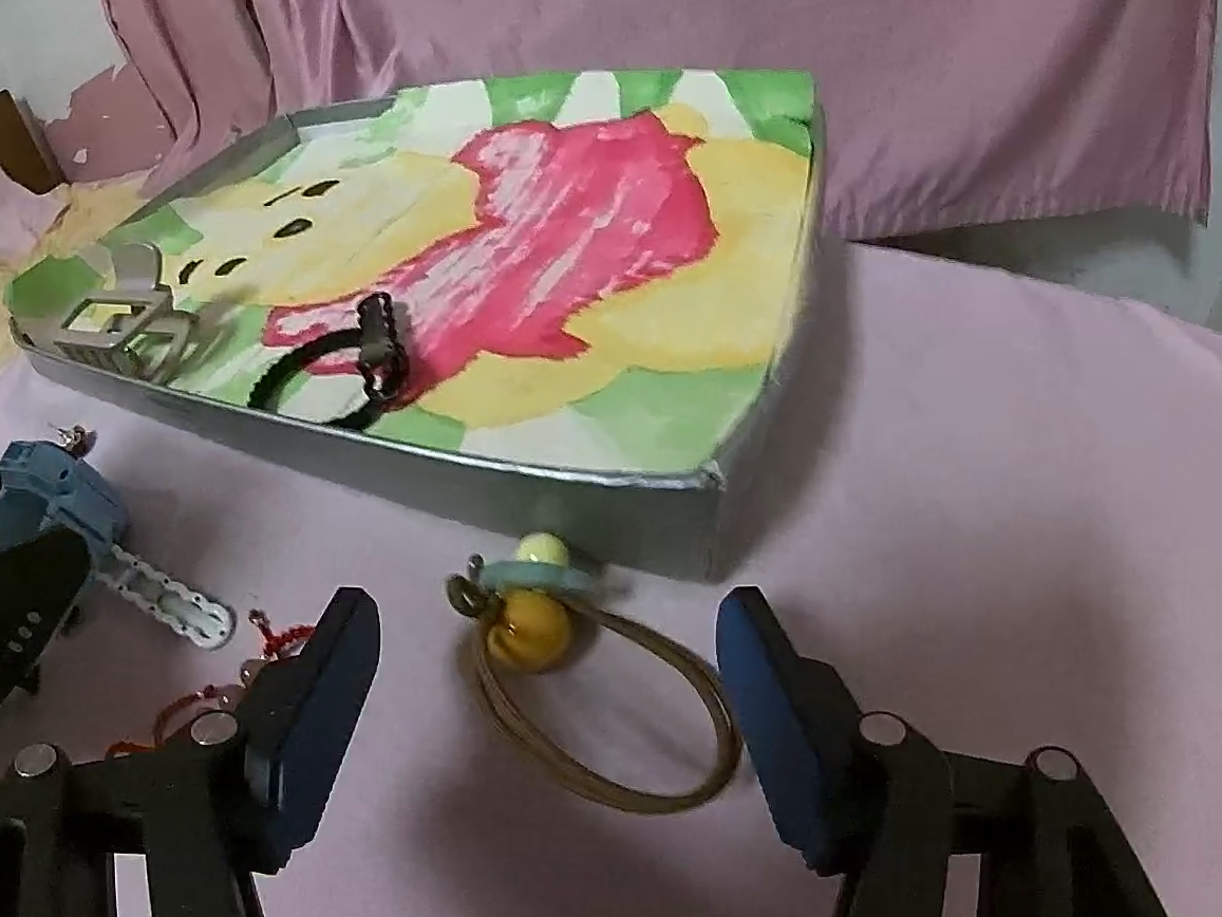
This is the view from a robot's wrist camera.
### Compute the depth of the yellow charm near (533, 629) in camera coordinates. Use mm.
128 millimeters

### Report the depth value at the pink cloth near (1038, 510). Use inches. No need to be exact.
5 inches

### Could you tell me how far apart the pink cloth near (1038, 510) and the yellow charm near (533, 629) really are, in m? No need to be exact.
0.14 meters

